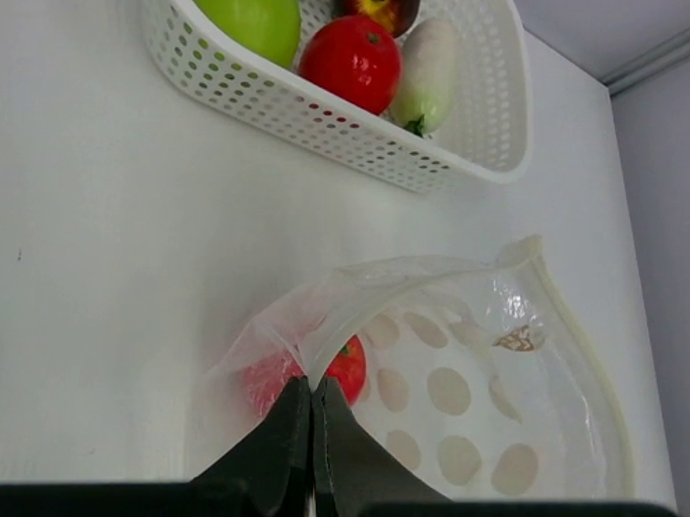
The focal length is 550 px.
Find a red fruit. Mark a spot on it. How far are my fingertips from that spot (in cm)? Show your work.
Where the fingertips would meet: pixel (312, 392), depth ≈ 14.9 cm
Red fruit: pixel (352, 57), depth ≈ 39.6 cm
Ahead = object depth - fingertip depth = 39.6 - 14.9 = 24.7 cm
Right of the fingertips ≈ 3.1 cm
Down from the fingertips ≈ -21.3 cm
Distance = sqrt(ahead^2 + right^2 + down^2) = sqrt(24.7^2 + 3.1^2 + (-21.3)^2) = 32.8 cm
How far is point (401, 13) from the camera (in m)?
0.46
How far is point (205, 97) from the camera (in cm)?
37.7
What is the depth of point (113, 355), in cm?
32.0
